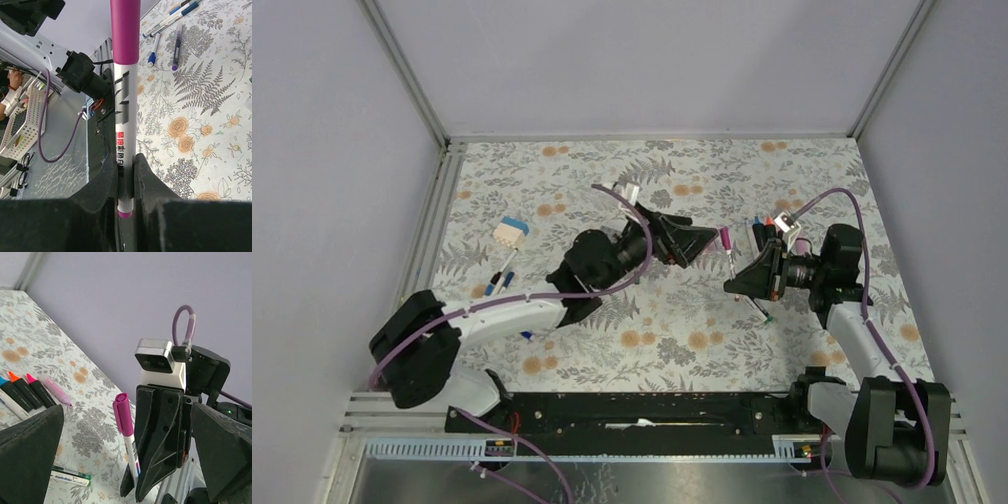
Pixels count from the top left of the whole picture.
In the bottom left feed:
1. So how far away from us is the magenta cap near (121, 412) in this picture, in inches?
Around 7.6 inches.
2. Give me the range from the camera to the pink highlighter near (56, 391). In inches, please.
Around 20.7 inches.
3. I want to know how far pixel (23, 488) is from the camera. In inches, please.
Around 3.7 inches.
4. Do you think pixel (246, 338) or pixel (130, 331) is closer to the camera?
Pixel (246, 338).
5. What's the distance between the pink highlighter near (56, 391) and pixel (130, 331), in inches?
Around 11.6 inches.
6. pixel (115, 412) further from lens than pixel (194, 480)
No.
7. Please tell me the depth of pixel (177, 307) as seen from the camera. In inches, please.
Around 24.4 inches.
